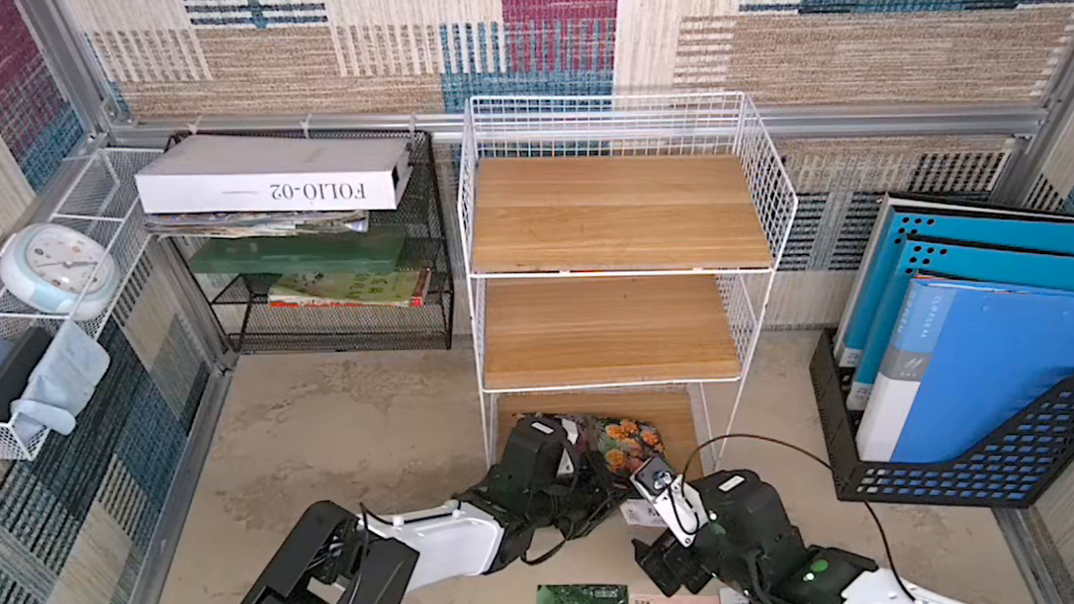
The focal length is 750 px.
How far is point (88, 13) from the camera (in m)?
0.853
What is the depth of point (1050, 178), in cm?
99.2
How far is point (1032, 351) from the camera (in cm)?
87.4
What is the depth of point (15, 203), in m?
0.809
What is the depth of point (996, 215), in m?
0.920
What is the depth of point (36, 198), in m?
0.840
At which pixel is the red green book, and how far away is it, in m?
(384, 288), 1.028 m
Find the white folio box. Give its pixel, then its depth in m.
(293, 174), 0.807 m
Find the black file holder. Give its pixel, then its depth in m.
(1015, 459), 0.940 m
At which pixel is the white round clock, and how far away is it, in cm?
(58, 269), 76.0 cm
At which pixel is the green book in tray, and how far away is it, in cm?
(377, 252), 103.3 cm
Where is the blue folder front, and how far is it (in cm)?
(965, 363), 88.9 cm
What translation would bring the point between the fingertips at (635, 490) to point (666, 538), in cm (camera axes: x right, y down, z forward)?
1.3, 3.2, -16.8
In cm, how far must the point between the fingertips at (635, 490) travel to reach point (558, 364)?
19.9
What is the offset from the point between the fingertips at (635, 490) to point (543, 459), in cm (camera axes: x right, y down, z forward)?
-11.4, -5.0, -16.3
